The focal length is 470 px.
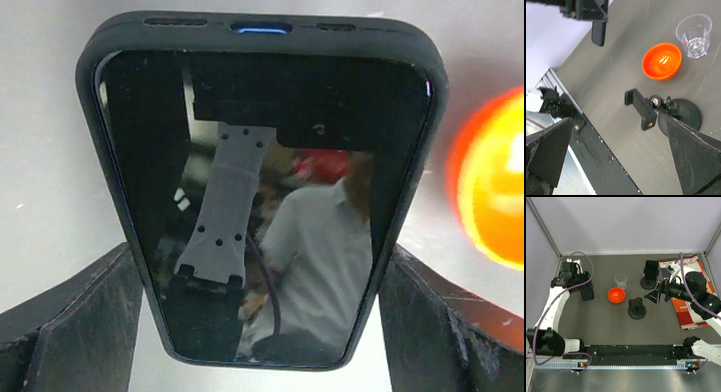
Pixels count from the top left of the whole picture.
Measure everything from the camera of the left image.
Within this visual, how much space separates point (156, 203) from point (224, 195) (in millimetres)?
17

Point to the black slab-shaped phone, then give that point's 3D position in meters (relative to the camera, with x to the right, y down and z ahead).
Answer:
(259,148), at (-0.001, -0.011, 0.102)

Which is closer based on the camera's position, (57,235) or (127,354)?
(127,354)

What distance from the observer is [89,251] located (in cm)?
30.0

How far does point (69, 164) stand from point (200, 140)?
0.208 m

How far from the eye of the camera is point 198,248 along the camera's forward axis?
127mm

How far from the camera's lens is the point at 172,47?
0.279 ft

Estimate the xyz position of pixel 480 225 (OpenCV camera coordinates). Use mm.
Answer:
(134, 19, 284)

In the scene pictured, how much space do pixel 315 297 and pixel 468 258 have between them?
23.9 centimetres

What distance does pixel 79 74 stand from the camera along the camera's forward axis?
90 mm

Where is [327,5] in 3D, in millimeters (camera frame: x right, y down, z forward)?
(38, -113, 273)

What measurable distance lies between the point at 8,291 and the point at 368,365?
10.35 inches

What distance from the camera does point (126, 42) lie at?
85mm

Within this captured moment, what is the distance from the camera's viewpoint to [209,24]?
0.285ft

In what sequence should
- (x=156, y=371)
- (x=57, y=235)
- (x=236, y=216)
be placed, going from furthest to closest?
(x=156, y=371) → (x=57, y=235) → (x=236, y=216)

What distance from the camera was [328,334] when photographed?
16.0cm

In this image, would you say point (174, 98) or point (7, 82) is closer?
point (174, 98)

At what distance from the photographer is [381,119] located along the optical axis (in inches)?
3.72
